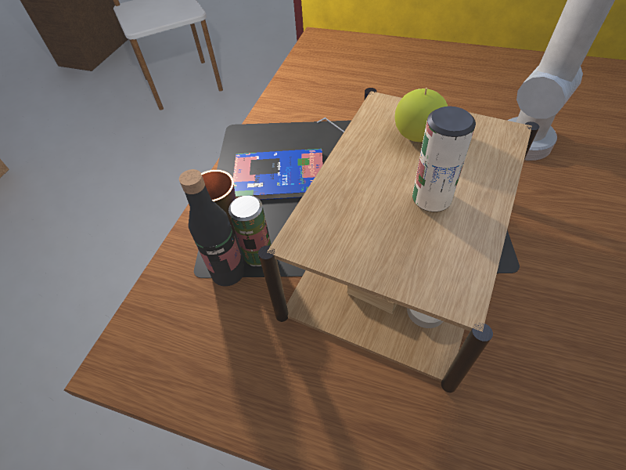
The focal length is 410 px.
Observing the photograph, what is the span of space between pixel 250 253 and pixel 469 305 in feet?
1.200

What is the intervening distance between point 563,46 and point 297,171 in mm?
515

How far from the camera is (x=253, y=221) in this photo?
0.634m

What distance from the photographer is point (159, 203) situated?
2.014m

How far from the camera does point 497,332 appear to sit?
2.085ft

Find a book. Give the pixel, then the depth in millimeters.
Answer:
(276, 173), 853 millimeters

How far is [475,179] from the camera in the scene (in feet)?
1.929

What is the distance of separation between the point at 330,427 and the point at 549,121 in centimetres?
69.8

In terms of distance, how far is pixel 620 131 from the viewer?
89.8 cm

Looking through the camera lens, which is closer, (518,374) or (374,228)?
(374,228)

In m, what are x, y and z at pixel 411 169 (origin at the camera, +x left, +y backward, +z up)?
(-0.145, -0.608, 0.096)

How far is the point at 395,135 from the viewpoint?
657 mm

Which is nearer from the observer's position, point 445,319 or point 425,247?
point 445,319

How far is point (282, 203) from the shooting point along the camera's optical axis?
0.822m

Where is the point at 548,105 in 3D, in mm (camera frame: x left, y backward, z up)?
(-434, -758, 238)

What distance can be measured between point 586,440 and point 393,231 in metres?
0.372

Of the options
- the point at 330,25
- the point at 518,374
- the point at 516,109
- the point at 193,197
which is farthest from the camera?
the point at 330,25

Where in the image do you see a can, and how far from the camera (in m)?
(442,157), 0.476 m

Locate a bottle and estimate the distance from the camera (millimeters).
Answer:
(211, 232), 599 millimeters

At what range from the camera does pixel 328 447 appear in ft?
1.805
